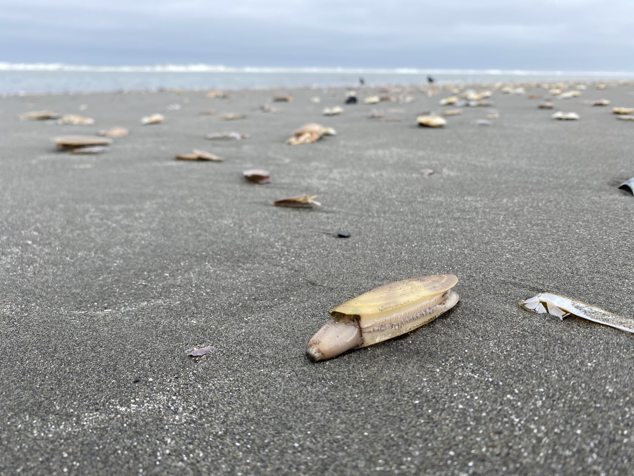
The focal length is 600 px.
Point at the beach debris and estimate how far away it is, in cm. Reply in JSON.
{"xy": [384, 315], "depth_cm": 45.1}
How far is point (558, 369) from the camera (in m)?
0.399
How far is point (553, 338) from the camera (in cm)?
43.2
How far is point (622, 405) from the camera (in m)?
0.362
